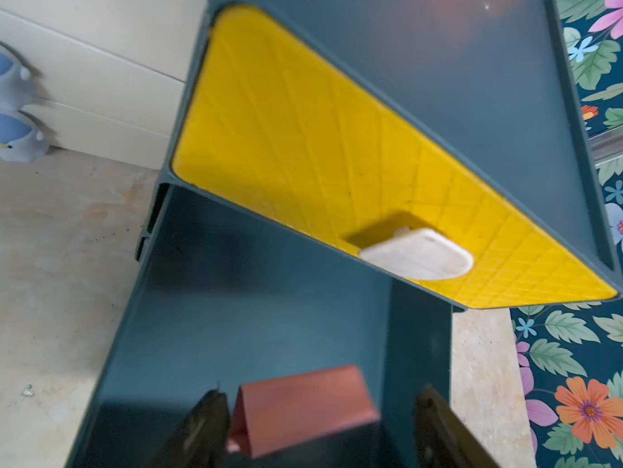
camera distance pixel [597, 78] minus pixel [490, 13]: 244 millimetres
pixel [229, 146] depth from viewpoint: 87 millimetres
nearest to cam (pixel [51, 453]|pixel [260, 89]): Pixel [260, 89]
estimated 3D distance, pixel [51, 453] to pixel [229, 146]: 220 millimetres
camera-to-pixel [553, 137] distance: 136 millimetres
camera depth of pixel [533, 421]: 502 millimetres
